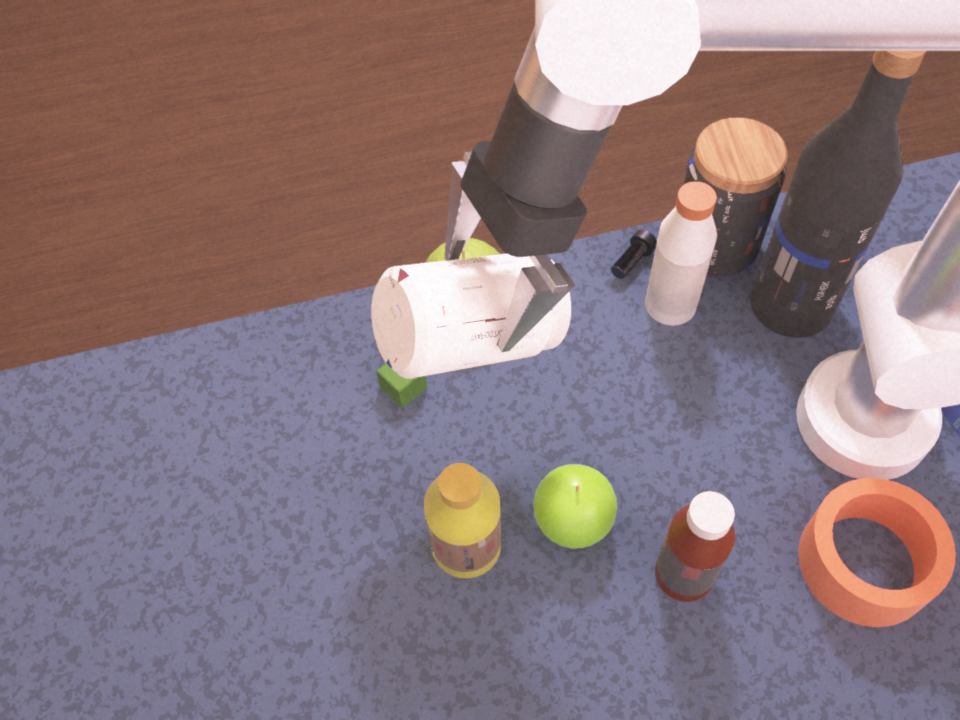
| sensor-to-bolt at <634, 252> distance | 911 mm |
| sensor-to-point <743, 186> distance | 809 mm |
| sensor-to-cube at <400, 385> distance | 830 mm |
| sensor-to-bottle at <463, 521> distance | 692 mm |
